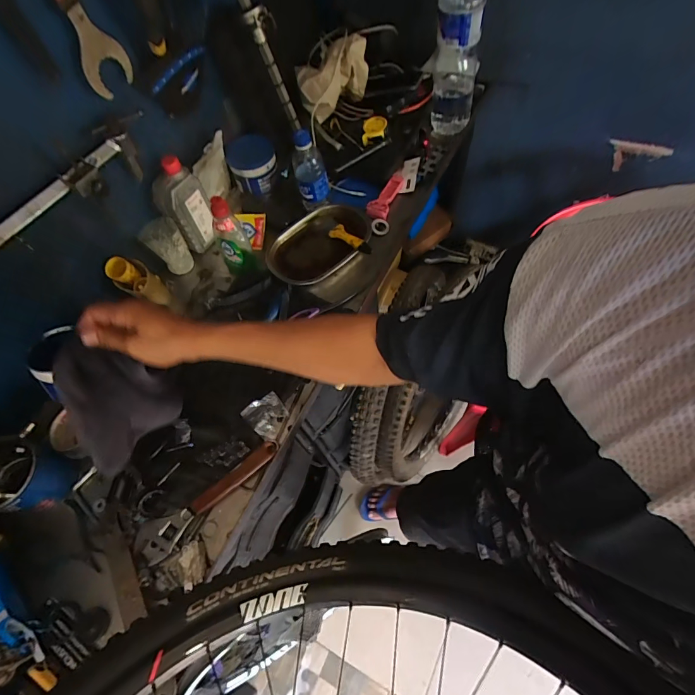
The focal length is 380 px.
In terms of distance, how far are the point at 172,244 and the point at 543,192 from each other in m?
1.113

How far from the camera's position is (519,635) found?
0.385m

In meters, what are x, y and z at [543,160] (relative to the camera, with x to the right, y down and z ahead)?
(0.585, -0.558, 1.119)

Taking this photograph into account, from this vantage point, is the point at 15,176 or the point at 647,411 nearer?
the point at 647,411

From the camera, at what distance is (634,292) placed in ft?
0.660

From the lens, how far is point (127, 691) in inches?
15.42

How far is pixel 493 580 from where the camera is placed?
0.425 metres

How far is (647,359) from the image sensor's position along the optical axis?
199mm

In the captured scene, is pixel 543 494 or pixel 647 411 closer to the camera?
pixel 647 411

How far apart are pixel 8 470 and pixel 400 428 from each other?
694 millimetres

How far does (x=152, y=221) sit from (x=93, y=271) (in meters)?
0.153

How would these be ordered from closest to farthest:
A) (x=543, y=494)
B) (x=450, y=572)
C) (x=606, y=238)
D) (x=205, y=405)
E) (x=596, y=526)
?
(x=606, y=238) → (x=596, y=526) → (x=543, y=494) → (x=450, y=572) → (x=205, y=405)

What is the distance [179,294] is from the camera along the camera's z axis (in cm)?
77.7

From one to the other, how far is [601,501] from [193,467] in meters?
0.534

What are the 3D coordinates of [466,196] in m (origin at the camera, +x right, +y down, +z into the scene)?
(0.369, -0.469, 1.162)

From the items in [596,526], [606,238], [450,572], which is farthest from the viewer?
[450,572]

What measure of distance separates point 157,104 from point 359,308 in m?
0.481

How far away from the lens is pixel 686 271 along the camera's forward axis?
187 millimetres

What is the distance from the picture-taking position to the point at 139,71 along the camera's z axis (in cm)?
57.8

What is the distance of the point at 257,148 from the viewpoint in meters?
0.838

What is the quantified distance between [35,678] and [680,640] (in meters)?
0.684

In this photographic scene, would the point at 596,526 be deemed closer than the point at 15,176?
Yes

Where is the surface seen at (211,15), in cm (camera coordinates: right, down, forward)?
(-22.5, -54.8, 61.9)
